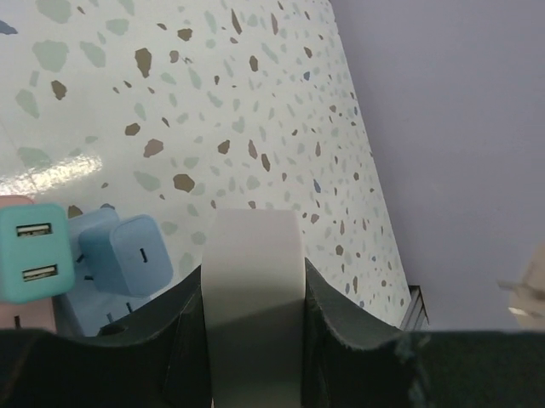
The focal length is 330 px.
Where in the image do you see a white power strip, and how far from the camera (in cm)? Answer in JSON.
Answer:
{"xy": [253, 256], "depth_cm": 10.2}

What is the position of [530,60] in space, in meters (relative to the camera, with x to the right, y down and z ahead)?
(0.358, -0.207, 0.465)

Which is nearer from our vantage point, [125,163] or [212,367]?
[212,367]

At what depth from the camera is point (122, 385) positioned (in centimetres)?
5.2

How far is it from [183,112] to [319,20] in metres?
0.326

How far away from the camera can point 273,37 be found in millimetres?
406

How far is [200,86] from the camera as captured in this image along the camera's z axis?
0.309 metres

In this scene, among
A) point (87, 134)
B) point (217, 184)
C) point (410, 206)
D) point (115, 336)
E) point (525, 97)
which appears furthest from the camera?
point (410, 206)

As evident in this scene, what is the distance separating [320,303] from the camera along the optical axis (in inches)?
3.53

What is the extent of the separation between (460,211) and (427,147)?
132 millimetres

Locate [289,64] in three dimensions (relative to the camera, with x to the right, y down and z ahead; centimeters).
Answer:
(1.4, -18.4, 42.7)

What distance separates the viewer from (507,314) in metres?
0.627

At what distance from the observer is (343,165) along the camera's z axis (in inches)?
20.18

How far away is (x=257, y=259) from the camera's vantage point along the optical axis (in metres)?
0.101

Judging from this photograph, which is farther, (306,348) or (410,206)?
(410,206)

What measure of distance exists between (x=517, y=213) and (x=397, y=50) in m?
0.338

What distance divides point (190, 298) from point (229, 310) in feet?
0.041

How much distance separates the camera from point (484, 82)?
502 millimetres
